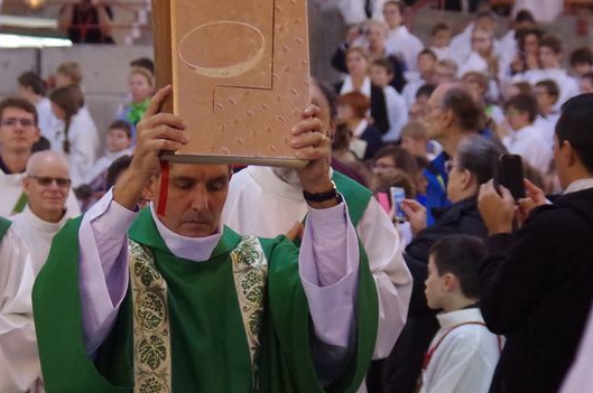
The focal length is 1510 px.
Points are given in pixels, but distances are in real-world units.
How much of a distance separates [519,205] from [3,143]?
5050mm

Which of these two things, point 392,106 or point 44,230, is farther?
point 392,106

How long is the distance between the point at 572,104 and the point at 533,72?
33.9ft

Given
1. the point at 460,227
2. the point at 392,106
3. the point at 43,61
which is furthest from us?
the point at 43,61

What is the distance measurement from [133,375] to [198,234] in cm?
45

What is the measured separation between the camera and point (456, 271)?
6.21 metres

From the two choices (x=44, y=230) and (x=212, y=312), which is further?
(x=44, y=230)

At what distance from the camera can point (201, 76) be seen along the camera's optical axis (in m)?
3.80

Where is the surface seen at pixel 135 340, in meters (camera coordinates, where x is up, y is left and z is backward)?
(-0.40, 0.44, -4.15)

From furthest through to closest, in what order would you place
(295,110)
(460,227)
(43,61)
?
(43,61)
(460,227)
(295,110)

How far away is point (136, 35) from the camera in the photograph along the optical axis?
1997 centimetres

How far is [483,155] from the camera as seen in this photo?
6.82m

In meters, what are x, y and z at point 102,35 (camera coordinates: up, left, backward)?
(1.97, 2.37, -18.49)

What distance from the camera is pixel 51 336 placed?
401cm

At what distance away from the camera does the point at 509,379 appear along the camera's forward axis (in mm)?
4612

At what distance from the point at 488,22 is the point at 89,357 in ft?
40.6

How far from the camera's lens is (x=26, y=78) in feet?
44.8

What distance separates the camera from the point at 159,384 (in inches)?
163

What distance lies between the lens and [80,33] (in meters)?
18.9

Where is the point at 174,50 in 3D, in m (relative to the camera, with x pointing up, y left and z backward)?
(0.37, 0.31, -3.80)

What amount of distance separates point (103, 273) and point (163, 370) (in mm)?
334

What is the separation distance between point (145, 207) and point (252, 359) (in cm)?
59

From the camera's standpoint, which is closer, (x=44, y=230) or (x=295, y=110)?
(x=295, y=110)
